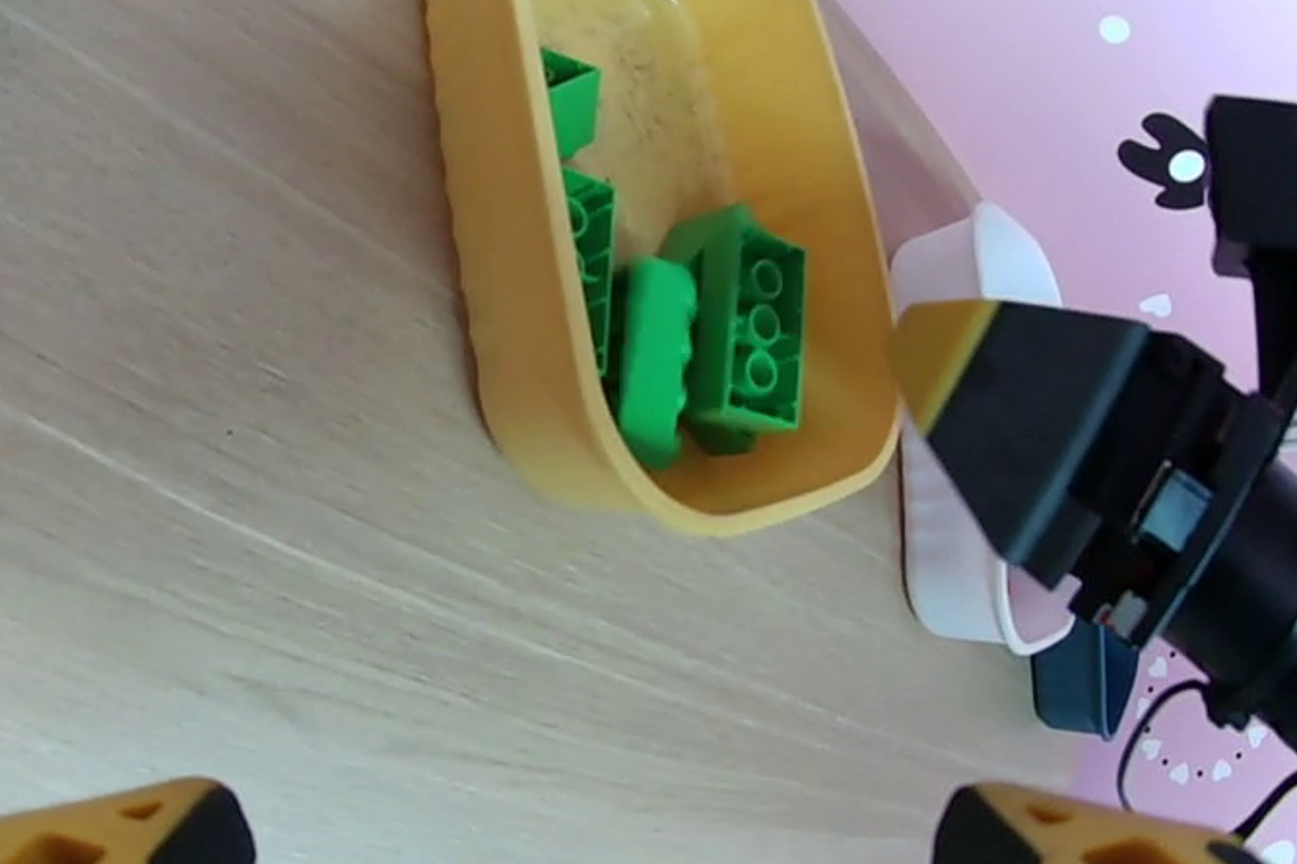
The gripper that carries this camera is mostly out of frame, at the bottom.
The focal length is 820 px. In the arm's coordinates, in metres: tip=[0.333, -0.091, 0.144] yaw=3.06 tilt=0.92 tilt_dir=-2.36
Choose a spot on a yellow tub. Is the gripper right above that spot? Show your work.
Yellow tub: at (465, 166)
Going straight down, the gripper lands at: (252, 695)
Error right in the picture ≈ 0.047 m
Error up in the picture ≈ 0.151 m
Picture right, in the arm's axes = (cos(yaw), sin(yaw)) = (cos(3.06), sin(3.06)) = (-0.997, 0.082)
Picture up, in the arm's axes = (-sin(yaw), cos(yaw)) = (-0.082, -0.997)
Move = error right × picture right + error up × picture up = 0.047 × (-0.997, 0.082) + 0.151 × (-0.082, -0.997) = (-0.059, -0.147) m
Goal = tip + move = (0.333, -0.091) + (-0.059, -0.147) = (0.274, -0.238) m
Distance to move = √((-0.059)² + (-0.147)²) = 0.158 m
Lined up (within 0.02 m)? 0.158 ≥ 0.02, so no
